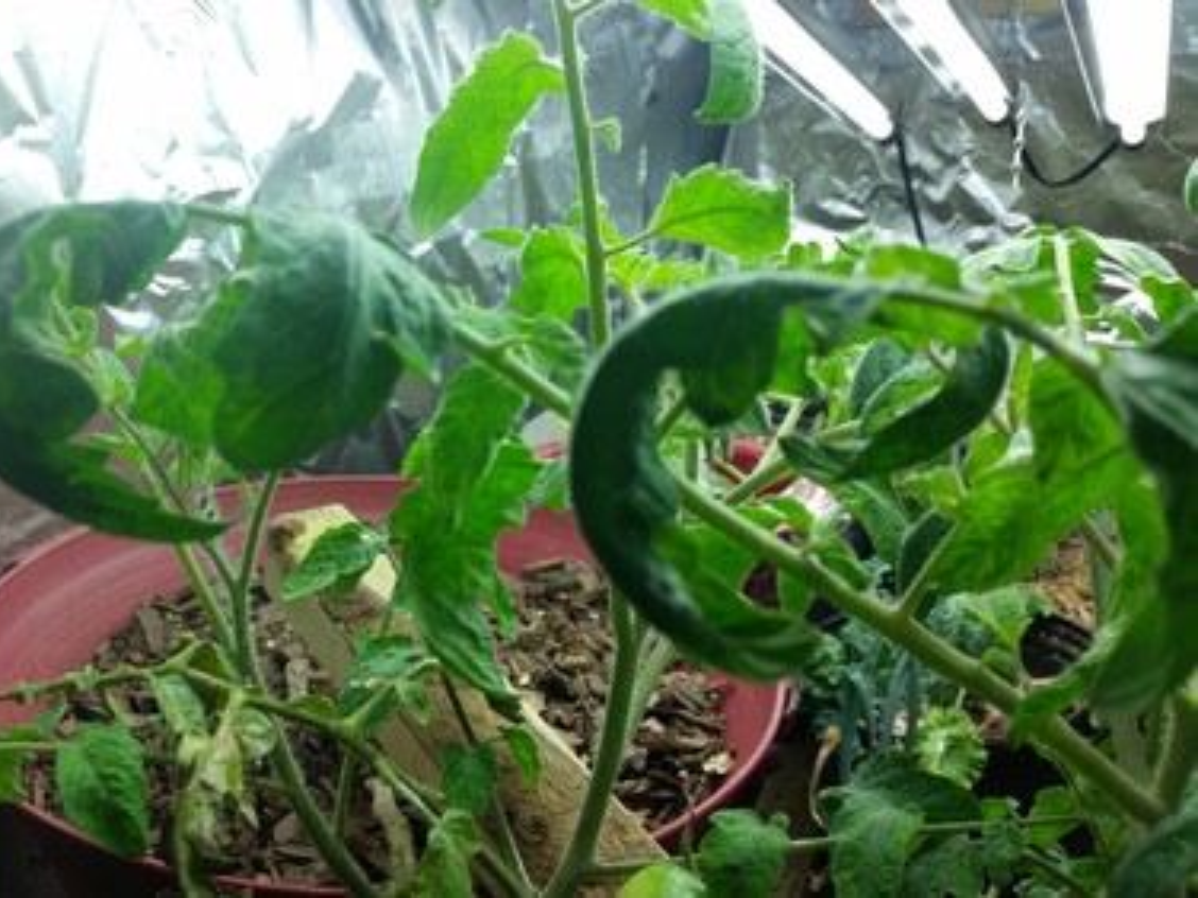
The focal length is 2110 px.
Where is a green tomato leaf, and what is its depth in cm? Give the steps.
Pixel: (645, 485)
Edge pixels: (664, 632), (721, 281)
Size in pixels = √((721 − 664)² + (632 − 281)²) = 356 px
True size ≈ 7.4 cm
Distance from the camera = focal length × true size / size in pixels = 2110 × 7.4 / 356 = 43.9 cm
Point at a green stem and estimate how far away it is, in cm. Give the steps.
Pixel: (925, 654)
Edge pixels: (683, 482), (1161, 813)
Size in pixels = √((1161 − 683)² + (813 − 482)²) = 581 px
True size ≈ 15.1 cm
Distance from the camera = focal length × true size / size in pixels = 2110 × 15.1 / 581 = 54.8 cm
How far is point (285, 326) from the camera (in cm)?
44.9
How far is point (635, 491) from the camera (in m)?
0.441
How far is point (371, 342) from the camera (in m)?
0.454
